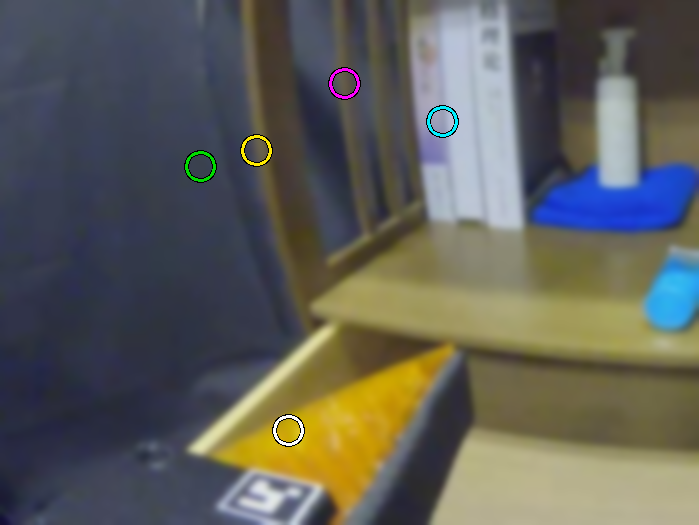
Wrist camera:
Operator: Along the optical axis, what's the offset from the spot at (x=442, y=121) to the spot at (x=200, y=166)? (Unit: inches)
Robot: 25.4
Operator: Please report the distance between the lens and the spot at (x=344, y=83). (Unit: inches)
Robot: 17.2
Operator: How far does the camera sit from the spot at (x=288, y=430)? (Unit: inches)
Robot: 4.9
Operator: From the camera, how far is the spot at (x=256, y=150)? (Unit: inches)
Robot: 14.9
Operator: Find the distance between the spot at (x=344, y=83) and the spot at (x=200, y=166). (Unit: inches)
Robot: 30.9
